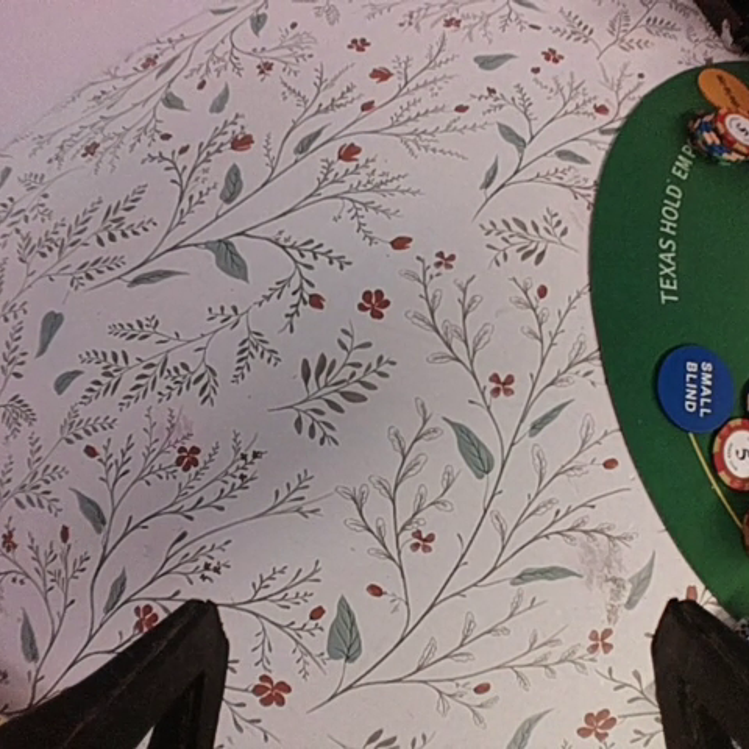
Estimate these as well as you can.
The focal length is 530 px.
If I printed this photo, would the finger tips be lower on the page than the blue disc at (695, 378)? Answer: Yes.
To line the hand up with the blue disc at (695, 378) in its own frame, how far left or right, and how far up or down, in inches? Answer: Shift 5.4 inches right and 1.3 inches down.
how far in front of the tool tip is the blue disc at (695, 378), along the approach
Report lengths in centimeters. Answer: The blue disc at (695, 378): 17.5 centimeters.
